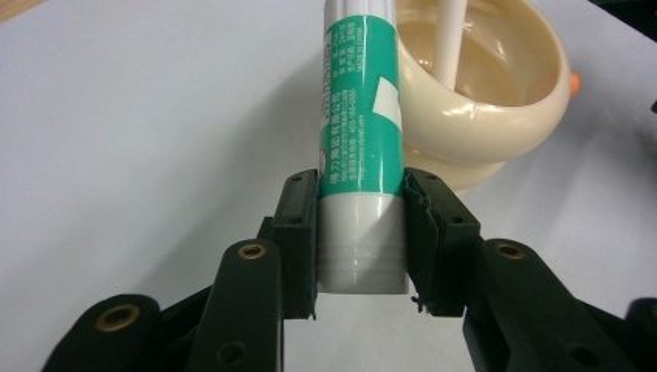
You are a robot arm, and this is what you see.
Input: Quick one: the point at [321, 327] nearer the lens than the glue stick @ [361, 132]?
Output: nope
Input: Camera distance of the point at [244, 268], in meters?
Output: It's 0.066 m away.
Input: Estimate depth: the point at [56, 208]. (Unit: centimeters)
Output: Close to 17.5 cm.
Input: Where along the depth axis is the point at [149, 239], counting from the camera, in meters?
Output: The depth is 0.178 m.
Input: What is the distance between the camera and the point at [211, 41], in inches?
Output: Maybe 9.3 in.
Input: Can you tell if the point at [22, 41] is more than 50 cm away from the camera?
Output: nope
